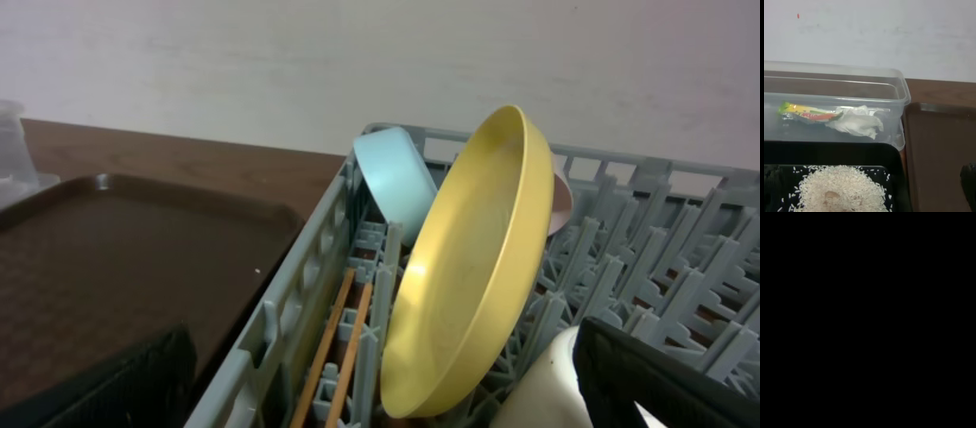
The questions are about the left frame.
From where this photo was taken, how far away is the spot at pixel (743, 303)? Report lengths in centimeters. 38.7cm
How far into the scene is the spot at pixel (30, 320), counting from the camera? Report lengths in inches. 11.8in
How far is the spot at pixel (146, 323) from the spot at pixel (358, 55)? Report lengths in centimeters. 42.8cm
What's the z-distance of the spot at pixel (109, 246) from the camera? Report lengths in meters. 0.384m
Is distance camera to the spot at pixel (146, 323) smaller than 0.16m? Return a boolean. false
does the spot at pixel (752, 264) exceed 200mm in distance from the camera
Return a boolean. true
